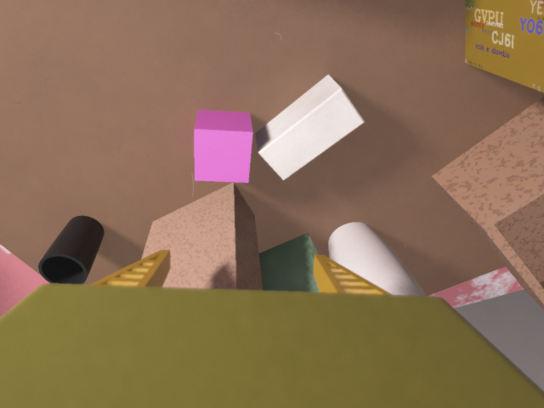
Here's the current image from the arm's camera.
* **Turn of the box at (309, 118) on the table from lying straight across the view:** 38°
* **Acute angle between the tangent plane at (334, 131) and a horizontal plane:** 0°
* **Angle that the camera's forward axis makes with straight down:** 34°
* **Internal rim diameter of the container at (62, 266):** 2.6cm
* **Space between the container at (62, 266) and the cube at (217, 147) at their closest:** 9.1cm
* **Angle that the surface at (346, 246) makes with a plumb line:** 8°
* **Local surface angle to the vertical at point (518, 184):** 0°
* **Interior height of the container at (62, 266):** 4.1cm
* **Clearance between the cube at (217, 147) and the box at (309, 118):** 0.4cm
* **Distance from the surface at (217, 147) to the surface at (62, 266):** 14.1cm
